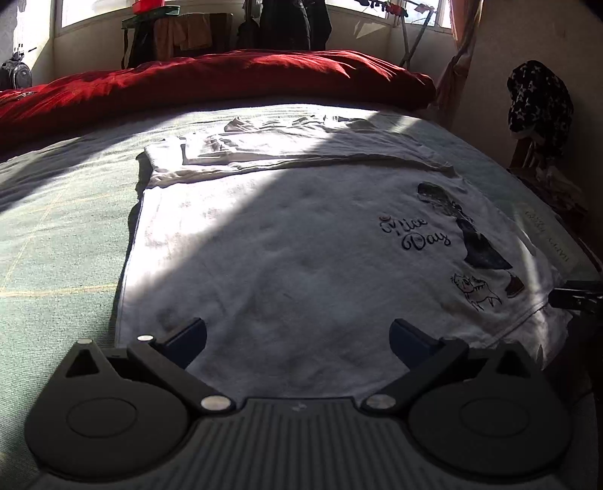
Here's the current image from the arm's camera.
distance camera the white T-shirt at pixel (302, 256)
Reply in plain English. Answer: The camera sees the white T-shirt at pixel (302, 256) at a depth of 22.2 cm.
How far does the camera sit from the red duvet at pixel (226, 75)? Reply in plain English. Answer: In this image, the depth of the red duvet at pixel (226, 75) is roughly 59.4 cm.
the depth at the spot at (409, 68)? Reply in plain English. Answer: The distance from the camera to the spot at (409, 68) is 195.6 cm.
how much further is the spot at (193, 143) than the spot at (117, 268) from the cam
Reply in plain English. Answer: The depth offset of the spot at (193, 143) relative to the spot at (117, 268) is 17.4 cm.
